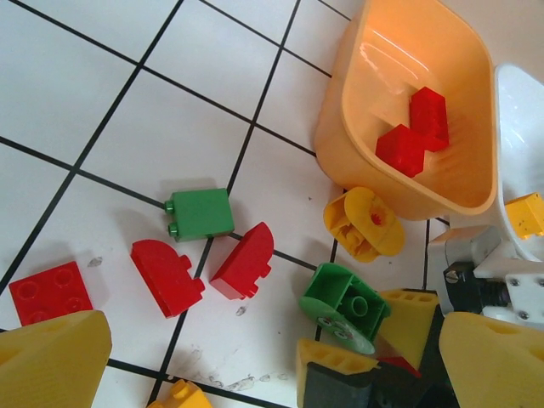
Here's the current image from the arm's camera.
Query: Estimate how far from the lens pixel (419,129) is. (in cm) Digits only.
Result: 34.7
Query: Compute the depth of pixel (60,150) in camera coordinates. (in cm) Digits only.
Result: 21.8
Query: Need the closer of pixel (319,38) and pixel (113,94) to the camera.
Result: pixel (113,94)
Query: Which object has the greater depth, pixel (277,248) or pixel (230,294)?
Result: pixel (277,248)
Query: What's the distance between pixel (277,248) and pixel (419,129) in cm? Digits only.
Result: 20.6
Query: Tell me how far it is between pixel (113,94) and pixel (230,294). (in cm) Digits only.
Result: 16.7
